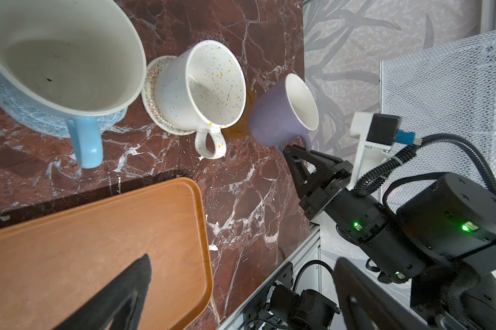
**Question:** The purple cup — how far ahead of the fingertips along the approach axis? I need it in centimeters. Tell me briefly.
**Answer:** Estimated 20.8 cm.

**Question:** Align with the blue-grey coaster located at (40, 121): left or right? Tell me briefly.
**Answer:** From what I can see, left.

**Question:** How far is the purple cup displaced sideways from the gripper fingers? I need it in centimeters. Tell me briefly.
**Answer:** Roughly 6.5 cm to the right for the purple cup.

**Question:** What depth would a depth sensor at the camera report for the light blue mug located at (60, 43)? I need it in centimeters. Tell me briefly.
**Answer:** 19.0 cm, roughly.

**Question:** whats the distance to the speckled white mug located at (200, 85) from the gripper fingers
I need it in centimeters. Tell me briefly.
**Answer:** About 26.3 cm.

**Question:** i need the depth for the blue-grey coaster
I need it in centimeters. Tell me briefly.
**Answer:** Estimated at 18.3 cm.

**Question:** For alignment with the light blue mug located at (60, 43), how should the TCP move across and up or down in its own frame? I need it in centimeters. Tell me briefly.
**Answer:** Shift 17.8 cm to the left and 10.1 cm up.

